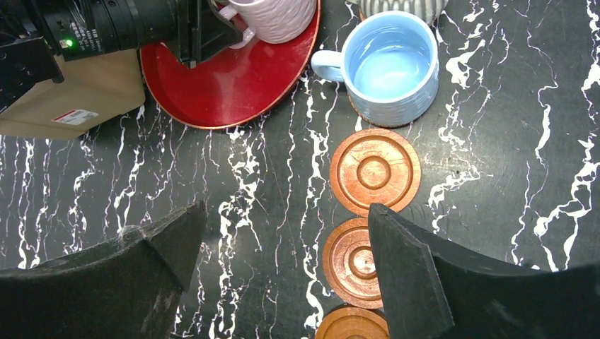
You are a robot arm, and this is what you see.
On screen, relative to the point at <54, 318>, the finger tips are higher.
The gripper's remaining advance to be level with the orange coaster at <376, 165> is 6.5 in.
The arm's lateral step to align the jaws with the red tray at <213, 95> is 4.8 in left.
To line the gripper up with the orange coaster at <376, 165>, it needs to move 4.0 in right.
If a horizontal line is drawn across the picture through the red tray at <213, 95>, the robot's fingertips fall below it.
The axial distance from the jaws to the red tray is 12.1 in.
